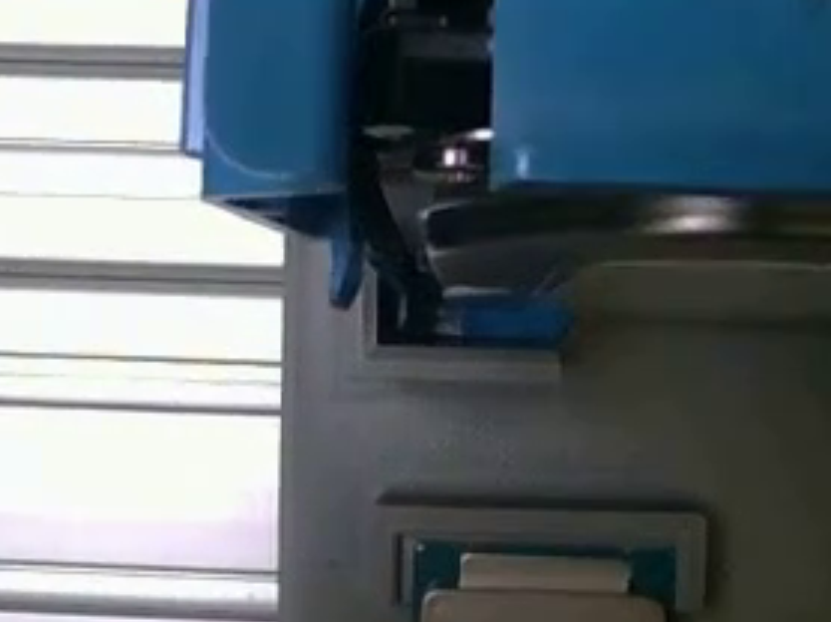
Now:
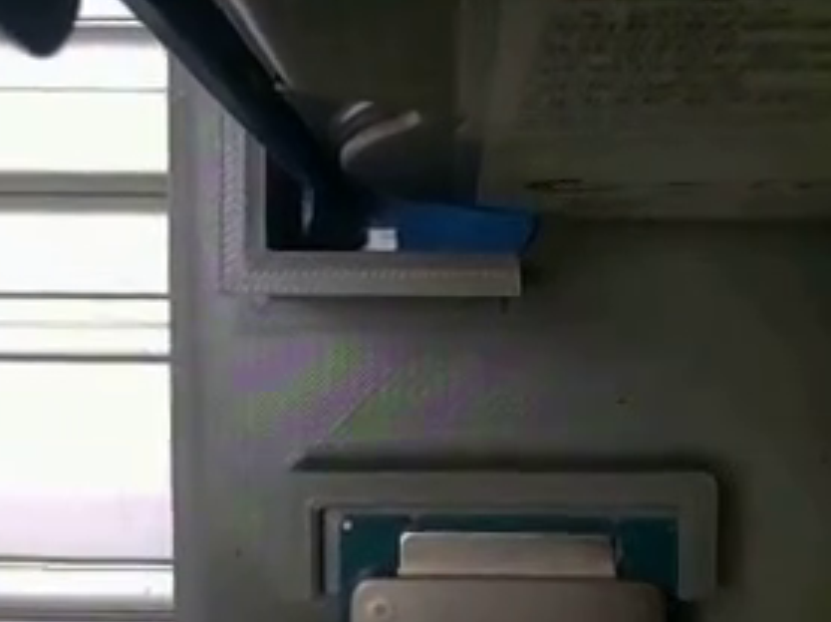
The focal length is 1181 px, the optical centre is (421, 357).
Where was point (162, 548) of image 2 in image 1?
[269, 562]
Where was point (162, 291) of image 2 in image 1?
[276, 359]
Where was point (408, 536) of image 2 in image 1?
[466, 557]
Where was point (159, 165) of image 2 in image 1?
[274, 262]
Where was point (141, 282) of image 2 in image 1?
[259, 352]
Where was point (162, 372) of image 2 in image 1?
[275, 422]
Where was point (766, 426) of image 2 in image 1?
[746, 477]
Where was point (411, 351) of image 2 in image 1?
[470, 413]
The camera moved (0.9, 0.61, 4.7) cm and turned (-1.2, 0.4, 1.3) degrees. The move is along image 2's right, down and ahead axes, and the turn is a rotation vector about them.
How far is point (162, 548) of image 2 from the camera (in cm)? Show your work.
Same point in image 1: (269, 562)
Lens distortion: small
Without the rotation = (269, 562) rotated by (1.2, -0.4, -1.3) degrees = (266, 540)
Shift in x = 266 - 162 = 104 px
Pixels from centre = 266 - 421 = -155 px
Depth = (focal length × move right - pixels from centre × move ahead) / shift = (1181 × 0.9 - (-155) × 4.7) / 104 = (1062.9 - (-728.5)) / 104 = 1791.4 / 104 = 17.2 cm
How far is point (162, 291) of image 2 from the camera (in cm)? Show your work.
Same point in image 1: (276, 359)
Lens distortion: small
Without the rotation = (276, 359) rotated by (1.2, -0.4, -1.3) degrees = (267, 338)
Shift in x = 267 - 162 = 105 px
Pixels from centre = 267 - 421 = -154 px
Depth = (focal length × move right - pixels from centre × move ahead) / shift = (1181 × 0.9 - (-154) × 4.7) / 105 = (1062.9 - (-723.8)) / 105 = 1786.7 / 105 = 17.0 cm
